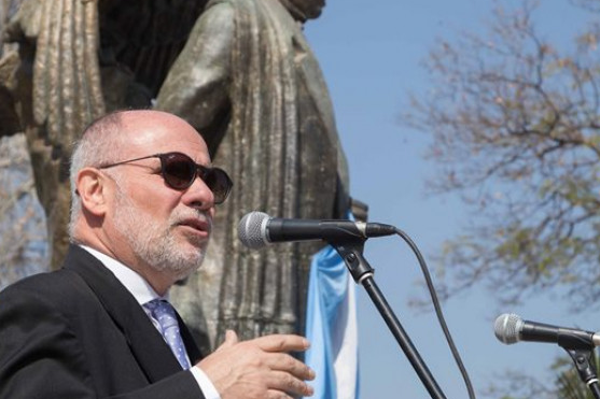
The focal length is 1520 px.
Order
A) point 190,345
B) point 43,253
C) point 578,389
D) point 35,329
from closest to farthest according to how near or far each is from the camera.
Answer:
point 35,329 < point 190,345 < point 578,389 < point 43,253

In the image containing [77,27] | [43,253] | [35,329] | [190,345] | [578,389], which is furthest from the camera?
[43,253]

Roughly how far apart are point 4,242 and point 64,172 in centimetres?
1762

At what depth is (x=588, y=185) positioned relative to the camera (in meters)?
16.2

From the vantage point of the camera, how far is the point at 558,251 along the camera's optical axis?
16261mm

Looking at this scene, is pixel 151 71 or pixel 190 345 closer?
pixel 190 345

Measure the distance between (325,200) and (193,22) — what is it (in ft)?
3.56

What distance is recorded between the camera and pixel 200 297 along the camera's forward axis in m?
5.09

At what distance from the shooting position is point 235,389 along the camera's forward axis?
241cm

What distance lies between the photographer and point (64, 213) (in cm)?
506

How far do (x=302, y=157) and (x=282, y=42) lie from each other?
0.43 metres

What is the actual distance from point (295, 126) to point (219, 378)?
9.44ft

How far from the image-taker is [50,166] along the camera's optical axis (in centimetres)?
511

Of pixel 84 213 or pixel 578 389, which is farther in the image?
pixel 578 389

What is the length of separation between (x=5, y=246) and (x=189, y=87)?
1746 centimetres

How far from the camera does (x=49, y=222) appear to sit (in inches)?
210

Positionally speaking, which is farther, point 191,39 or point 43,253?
point 43,253

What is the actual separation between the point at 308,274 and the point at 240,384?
2836 millimetres

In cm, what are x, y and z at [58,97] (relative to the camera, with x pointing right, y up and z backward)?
(-79, 34, -500)

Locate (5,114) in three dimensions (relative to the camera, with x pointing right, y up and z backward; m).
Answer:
(-1.15, 0.33, -5.94)

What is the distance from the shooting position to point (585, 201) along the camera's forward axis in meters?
16.1

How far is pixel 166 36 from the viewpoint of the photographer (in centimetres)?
596

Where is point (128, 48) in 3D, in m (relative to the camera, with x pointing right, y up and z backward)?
(-0.67, 0.59, -5.93)
